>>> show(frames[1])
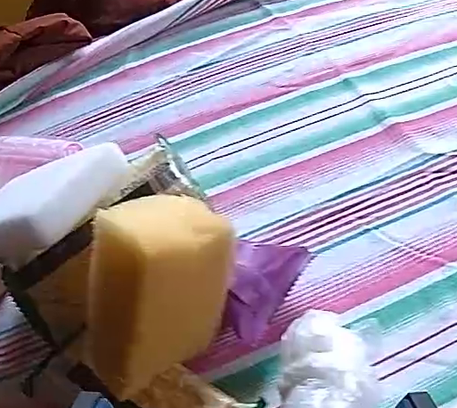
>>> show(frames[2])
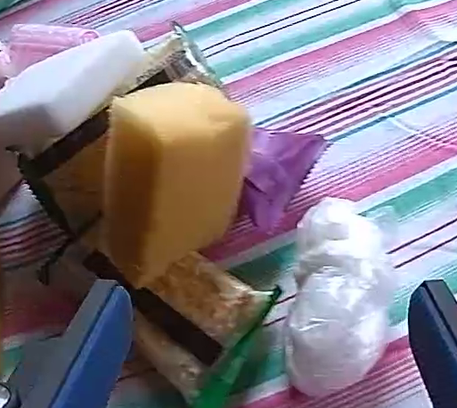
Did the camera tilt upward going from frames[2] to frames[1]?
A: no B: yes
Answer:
B: yes
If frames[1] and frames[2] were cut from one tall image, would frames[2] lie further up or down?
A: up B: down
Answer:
B: down
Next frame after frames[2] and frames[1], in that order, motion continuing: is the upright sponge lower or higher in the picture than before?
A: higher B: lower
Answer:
B: lower
